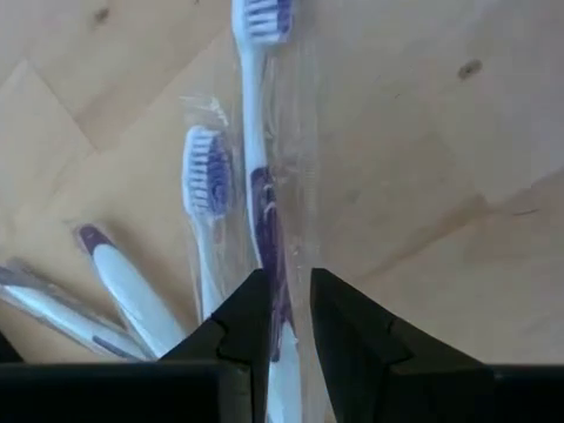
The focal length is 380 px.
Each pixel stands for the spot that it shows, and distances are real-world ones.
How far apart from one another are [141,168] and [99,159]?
0.018 m

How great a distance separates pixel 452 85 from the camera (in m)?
0.107

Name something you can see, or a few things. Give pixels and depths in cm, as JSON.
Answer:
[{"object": "wrapped purple-and-white toothbrush", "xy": [263, 153], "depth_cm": 12.0}]

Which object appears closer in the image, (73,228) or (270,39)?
(270,39)

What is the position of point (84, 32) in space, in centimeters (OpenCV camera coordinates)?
(-6.7, -6.1, 12.3)

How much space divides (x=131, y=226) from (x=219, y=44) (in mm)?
73

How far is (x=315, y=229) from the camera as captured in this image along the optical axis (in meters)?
0.126

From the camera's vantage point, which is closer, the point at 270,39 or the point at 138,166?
the point at 270,39

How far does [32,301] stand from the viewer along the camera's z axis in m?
0.157

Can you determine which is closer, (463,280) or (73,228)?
(463,280)

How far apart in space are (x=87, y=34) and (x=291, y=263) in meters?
0.104

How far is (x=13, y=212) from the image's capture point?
15.2cm

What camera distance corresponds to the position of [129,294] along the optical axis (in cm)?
14.3

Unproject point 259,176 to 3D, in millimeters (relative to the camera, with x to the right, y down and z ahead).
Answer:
(-7, -11, 121)

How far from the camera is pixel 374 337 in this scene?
0.221 feet

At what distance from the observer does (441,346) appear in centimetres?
6.6

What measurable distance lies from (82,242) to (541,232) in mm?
158

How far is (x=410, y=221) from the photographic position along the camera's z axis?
0.120m
